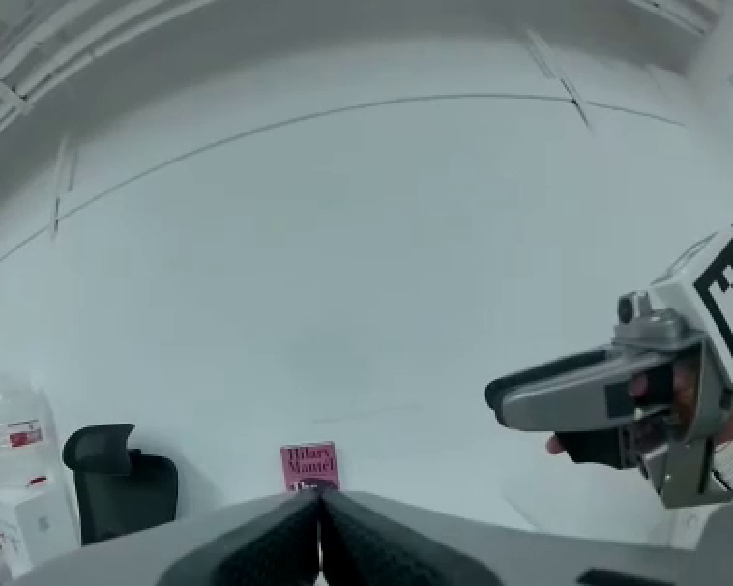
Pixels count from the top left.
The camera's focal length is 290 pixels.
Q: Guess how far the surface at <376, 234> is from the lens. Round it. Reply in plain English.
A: The depth is 95 cm.
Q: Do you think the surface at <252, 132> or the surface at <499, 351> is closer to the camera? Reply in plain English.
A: The surface at <499, 351>, it seems.
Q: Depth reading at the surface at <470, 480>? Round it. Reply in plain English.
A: Its depth is about 78 cm.
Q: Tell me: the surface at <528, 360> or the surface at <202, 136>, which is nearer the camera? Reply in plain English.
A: That would be the surface at <528, 360>.
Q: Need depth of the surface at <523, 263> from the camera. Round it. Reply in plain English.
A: Roughly 93 cm.
